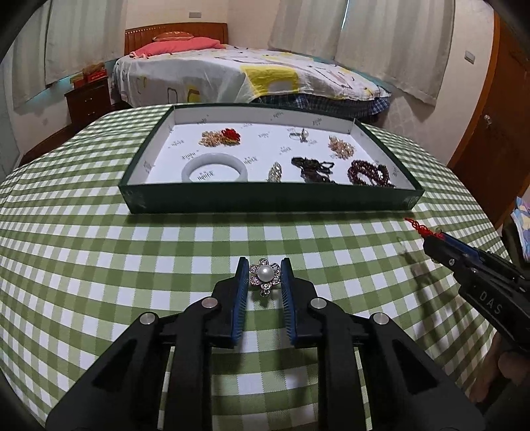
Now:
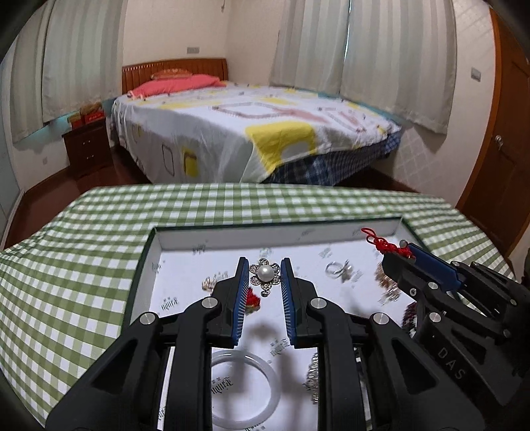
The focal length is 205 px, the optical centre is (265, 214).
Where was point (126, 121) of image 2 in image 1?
[130, 77]
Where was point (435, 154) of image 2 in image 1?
[422, 123]
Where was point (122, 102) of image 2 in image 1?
[124, 62]
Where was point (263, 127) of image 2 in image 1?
[254, 66]
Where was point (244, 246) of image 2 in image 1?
[233, 120]
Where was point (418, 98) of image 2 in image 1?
[409, 69]
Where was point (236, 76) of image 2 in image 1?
[236, 41]
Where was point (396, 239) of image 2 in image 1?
[352, 136]
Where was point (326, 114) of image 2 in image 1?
[314, 69]
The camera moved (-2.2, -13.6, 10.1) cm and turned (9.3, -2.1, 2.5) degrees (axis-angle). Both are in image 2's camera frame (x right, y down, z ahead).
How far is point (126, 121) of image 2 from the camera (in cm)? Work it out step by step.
Match in image 1: (130, 77)
Lens distortion: too large to triangulate
Depth by eye ~ 104.5 cm
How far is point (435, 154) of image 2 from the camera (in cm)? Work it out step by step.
Match in image 1: (422, 123)
Lens distortion: too large to triangulate
Depth by eye ~ 110.4 cm
